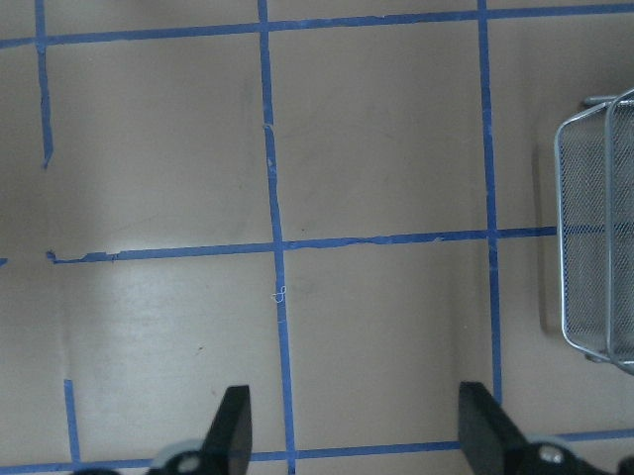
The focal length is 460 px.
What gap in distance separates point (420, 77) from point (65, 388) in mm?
528

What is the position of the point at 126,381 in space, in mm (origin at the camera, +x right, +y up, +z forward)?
(-218, -163, 521)

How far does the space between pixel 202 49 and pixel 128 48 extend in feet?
0.265

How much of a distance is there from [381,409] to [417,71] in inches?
14.94

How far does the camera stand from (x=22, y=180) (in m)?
0.507

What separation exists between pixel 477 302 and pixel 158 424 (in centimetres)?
38.7

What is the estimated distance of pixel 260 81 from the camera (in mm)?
503

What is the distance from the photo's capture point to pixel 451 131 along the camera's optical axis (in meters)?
0.508

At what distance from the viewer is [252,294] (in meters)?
0.516

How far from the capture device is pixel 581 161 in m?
0.500

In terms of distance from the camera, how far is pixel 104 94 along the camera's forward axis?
50.3 cm

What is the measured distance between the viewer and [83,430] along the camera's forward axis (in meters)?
0.523

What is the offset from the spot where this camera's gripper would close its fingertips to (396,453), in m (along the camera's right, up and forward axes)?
(0.077, -0.190, 0.367)

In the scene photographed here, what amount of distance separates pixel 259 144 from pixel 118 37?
192mm

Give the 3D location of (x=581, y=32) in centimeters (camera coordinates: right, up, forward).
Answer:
(28.8, 22.5, 50.2)

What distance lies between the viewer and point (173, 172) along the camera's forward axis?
1.666ft

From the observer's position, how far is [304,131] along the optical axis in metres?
0.506

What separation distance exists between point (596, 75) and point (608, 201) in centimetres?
13.9

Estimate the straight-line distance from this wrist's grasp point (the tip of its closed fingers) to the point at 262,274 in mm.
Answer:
363

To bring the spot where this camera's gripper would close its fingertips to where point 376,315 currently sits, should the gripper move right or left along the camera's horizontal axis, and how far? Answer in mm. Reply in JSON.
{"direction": "right", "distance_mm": 53}

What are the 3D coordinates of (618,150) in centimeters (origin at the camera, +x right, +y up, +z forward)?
(32.6, 9.4, 49.9)

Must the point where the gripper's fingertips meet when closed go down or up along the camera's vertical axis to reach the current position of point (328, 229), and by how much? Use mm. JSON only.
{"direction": "up", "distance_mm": 67}
